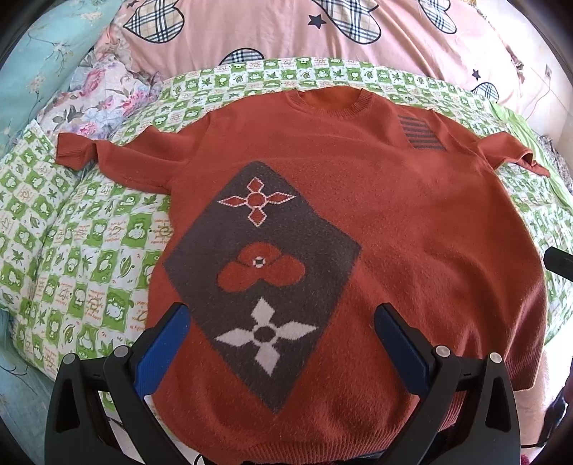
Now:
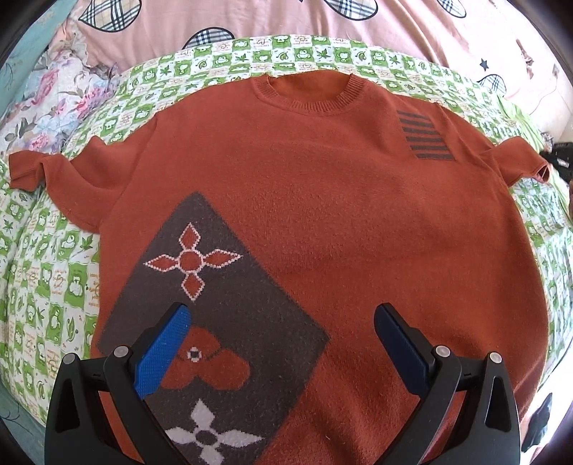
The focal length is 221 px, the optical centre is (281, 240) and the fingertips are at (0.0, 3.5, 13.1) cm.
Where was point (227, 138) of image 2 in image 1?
[273, 131]
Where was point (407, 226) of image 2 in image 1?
[409, 187]
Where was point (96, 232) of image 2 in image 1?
[161, 191]
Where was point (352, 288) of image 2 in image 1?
[373, 220]
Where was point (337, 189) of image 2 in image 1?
[356, 161]
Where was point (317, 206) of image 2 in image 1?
[344, 168]
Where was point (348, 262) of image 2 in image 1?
[369, 205]
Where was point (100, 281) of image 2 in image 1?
[171, 219]
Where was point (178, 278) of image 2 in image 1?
[246, 211]
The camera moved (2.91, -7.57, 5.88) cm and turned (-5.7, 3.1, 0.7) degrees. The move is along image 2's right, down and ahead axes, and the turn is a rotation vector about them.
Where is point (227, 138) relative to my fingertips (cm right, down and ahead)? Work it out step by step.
Match in image 1: (273, 131)
Lens distortion: too large to triangulate
Estimated depth ≈ 21.5 cm
Right of the camera ≈ -5.9 cm
Down from the camera ≈ -11.0 cm
From the fingertips = (right, down, depth) − fingertips = (-5.9, -11.0, 21.5) − (0.0, 3.5, 13.1) = (-5.9, -14.5, 8.4) cm
Between the fingers? no
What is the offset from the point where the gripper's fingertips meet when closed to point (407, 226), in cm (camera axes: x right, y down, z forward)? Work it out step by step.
Match in image 1: (409, 187)
Lens distortion: too large to triangulate
Estimated depth ≈ 16.4 cm
Right of the camera ≈ 10.5 cm
Down from the camera ≈ -1.2 cm
From the fingertips = (right, down, depth) − fingertips = (10.5, -1.2, 16.4) − (0.0, 3.5, 13.1) = (10.5, -4.7, 3.3) cm
Between the fingers? no
